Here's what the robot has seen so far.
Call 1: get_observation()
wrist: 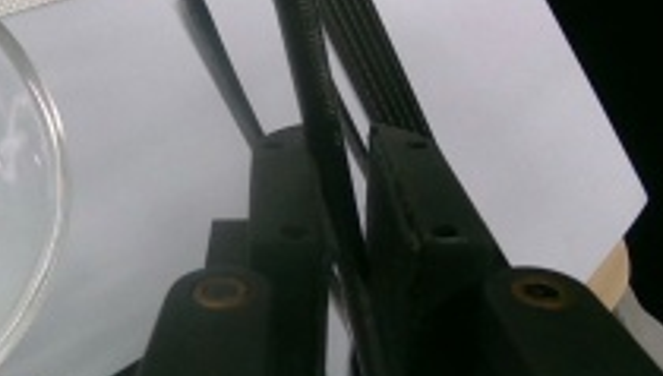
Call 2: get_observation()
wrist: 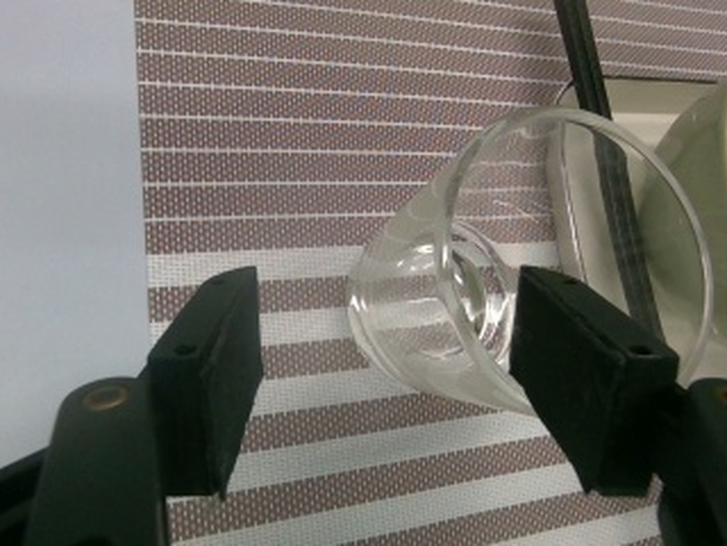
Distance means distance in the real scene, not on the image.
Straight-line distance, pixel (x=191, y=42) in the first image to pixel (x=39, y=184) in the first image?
7.3 cm or so.
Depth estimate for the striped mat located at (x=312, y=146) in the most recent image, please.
I'd estimate 18.8 cm.
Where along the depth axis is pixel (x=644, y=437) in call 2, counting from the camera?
About 7.6 cm.
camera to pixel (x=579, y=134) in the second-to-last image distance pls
Pixel (x=579, y=134) in the second-to-last image sits about 38.2 cm away.
